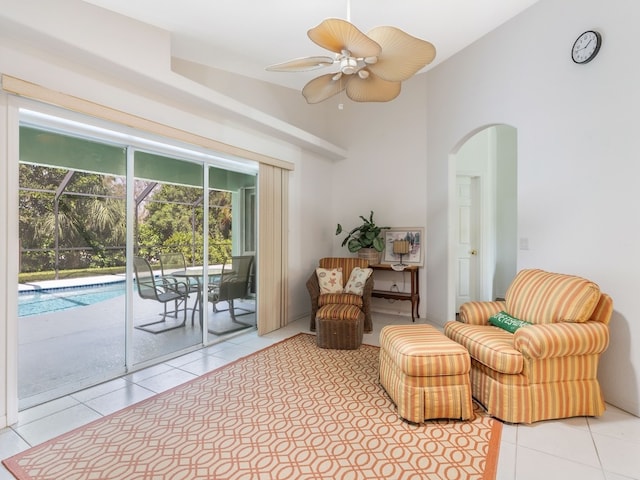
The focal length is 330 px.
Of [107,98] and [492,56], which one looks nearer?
[107,98]

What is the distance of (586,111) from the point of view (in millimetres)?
2689

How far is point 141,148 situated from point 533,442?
3894 mm

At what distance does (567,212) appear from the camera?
2852mm

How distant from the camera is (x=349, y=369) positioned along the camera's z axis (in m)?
3.18

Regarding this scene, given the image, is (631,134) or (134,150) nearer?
(631,134)

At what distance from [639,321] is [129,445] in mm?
3532

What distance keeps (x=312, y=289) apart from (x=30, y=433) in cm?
290

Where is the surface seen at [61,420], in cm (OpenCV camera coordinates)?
(-181, 127, 232)

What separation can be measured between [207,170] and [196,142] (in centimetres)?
52

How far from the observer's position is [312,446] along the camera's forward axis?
6.62ft

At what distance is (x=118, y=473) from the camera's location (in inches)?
70.4

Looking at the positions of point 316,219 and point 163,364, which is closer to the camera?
point 163,364

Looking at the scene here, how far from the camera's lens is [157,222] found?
3432 mm

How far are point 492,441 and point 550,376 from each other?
602 mm

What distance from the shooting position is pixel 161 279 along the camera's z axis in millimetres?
3529

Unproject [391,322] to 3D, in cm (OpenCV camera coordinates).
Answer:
(104, 120, 479)

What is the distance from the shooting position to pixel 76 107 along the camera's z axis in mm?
2469

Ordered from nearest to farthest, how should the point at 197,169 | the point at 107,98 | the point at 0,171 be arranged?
the point at 0,171 < the point at 107,98 < the point at 197,169

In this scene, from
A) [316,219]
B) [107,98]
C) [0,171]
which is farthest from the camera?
[316,219]

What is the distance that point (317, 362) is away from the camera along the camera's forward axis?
3.35 m

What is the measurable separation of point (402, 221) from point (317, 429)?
361cm

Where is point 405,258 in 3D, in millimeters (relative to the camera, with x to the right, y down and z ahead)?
(1317, 285, 5086)
